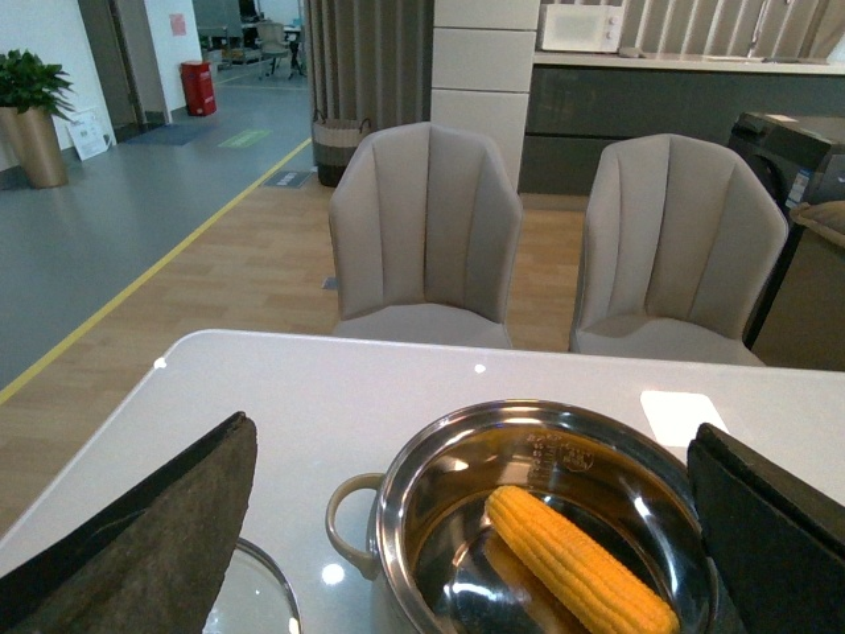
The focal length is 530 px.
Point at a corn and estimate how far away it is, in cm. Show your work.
Pixel: (574, 562)
Endpoints: (555, 597), (600, 545)
Apparent size = √((600 − 555)² + (597 − 545)²) = 69 px
Real size ≈ 5.1 cm
Distance = focal length × real size / apparent size = 530 × 5.1 / 69 = 39.2 cm
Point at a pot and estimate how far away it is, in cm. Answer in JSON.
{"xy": [394, 519], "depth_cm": 36.2}
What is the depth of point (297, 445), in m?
0.61
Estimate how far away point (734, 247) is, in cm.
126.7
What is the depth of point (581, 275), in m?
1.31
